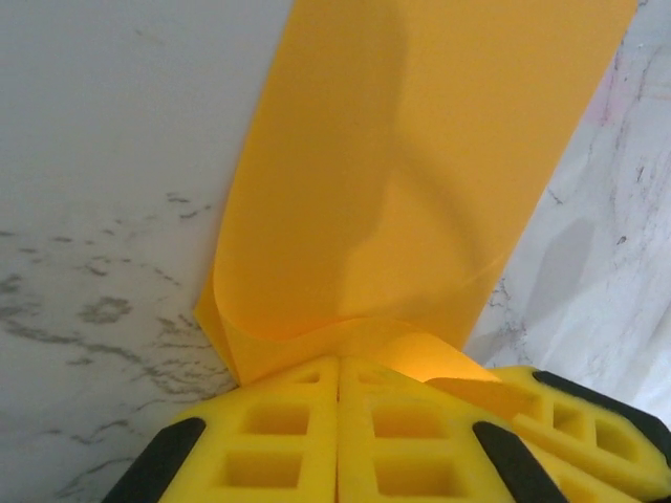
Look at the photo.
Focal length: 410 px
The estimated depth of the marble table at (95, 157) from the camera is 4.7 centimeters.
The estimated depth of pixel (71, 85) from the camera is 4.3 centimeters.
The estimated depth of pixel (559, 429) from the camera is 11.3 centimeters.
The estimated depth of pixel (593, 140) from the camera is 14.4 centimeters.
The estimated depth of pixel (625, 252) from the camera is 24.4 centimeters.
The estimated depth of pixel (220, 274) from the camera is 6.3 centimeters.
